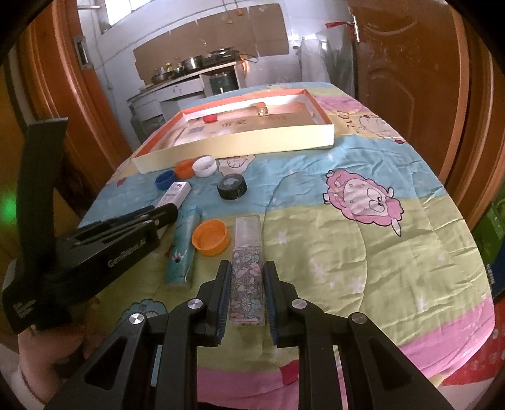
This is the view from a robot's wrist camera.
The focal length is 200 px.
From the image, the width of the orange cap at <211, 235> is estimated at 3.0 centimeters.
